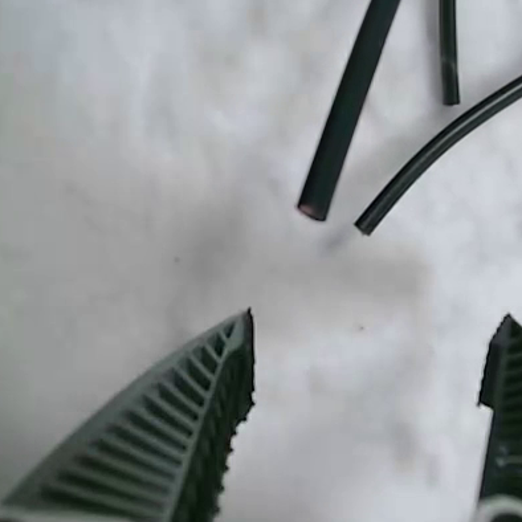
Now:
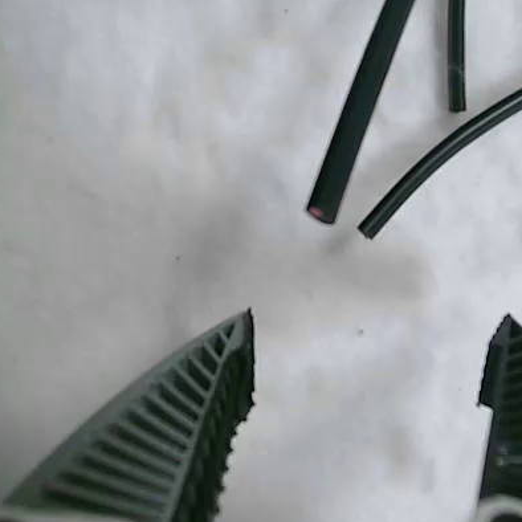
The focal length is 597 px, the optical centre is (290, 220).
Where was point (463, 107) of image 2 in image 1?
[457, 101]
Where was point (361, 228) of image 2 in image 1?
[357, 225]
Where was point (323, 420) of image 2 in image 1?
[326, 419]
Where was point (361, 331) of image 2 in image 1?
[361, 329]
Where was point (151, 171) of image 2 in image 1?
[147, 173]
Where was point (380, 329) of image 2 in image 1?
[381, 326]
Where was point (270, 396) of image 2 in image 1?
[272, 396]
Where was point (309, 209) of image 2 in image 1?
[300, 207]
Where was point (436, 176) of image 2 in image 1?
[432, 171]
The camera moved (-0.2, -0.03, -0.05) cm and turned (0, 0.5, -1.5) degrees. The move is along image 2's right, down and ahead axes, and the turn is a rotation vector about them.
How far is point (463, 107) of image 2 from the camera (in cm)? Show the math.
Match in image 1: (457, 101)
Lens distortion: small
Without the rotation = (457, 101) rotated by (0, -0.5, 1.5) degrees = (454, 106)
Parallax in x = 454 - 463 = -9 px, too small to triangulate
Estimated depth ≈ 13.3 cm
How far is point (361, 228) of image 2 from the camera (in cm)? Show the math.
Match in image 1: (357, 225)
Lens distortion: small
Without the rotation = (357, 225) rotated by (0, -0.5, 1.5) degrees = (352, 227)
Parallax in x = 352 - 361 = -9 px, too small to triangulate
Estimated depth ≈ 12.9 cm
